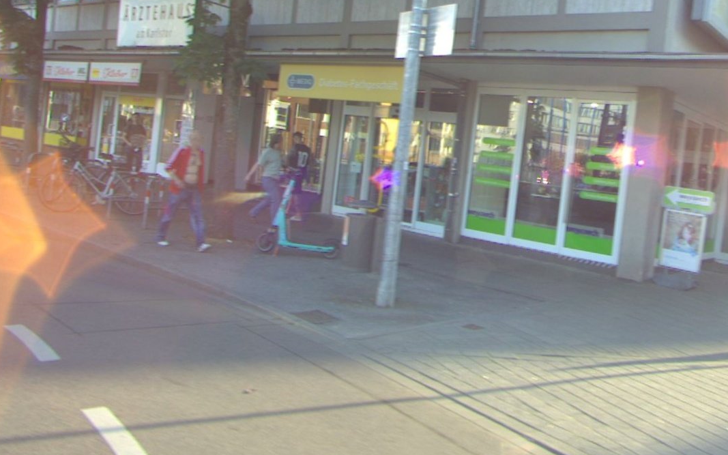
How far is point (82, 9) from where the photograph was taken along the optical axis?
23.5 metres

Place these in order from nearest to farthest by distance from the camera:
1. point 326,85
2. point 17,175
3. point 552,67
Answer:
1. point 552,67
2. point 326,85
3. point 17,175

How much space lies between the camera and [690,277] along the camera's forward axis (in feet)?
35.3

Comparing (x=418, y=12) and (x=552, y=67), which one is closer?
(x=418, y=12)

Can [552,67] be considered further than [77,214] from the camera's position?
No

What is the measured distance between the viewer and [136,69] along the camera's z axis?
17.9 metres

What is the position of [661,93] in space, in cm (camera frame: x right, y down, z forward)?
(466, -201, 991)

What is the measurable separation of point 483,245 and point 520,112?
8.17 ft

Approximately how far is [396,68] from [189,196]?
4.17 meters

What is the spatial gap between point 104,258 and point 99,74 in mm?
11493

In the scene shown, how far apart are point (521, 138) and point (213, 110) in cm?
1022

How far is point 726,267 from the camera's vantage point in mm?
12870

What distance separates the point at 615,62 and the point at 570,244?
352 centimetres

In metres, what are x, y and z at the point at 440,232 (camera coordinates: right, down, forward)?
(1.52, 0.10, 13.26)

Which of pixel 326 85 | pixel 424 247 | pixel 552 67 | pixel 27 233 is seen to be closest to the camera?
pixel 552 67

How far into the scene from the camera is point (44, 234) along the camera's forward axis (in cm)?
1048

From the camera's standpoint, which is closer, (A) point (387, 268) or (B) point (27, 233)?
(A) point (387, 268)

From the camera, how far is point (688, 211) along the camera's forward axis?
9983 millimetres

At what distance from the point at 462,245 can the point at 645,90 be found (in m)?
4.40

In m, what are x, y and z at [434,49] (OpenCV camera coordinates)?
(0.76, -1.83, 7.10)

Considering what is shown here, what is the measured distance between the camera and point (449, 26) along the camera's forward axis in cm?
681

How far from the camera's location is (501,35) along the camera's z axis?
12244 millimetres

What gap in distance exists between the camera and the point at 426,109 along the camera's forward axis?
43.6ft
